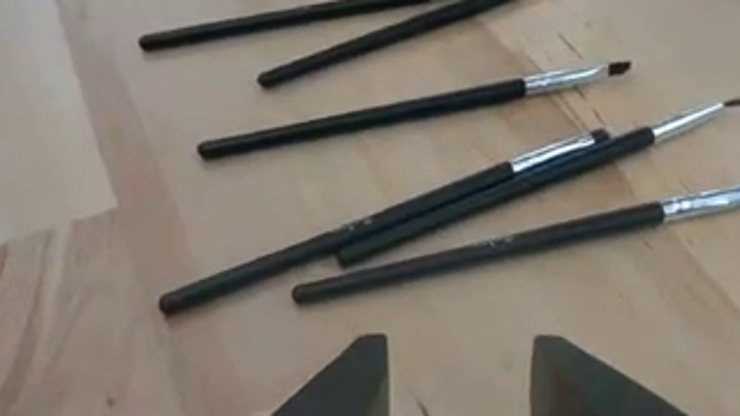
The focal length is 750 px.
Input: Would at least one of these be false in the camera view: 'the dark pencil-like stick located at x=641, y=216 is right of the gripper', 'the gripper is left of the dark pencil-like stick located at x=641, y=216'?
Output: no
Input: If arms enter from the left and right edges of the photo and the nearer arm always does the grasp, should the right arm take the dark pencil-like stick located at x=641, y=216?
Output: yes
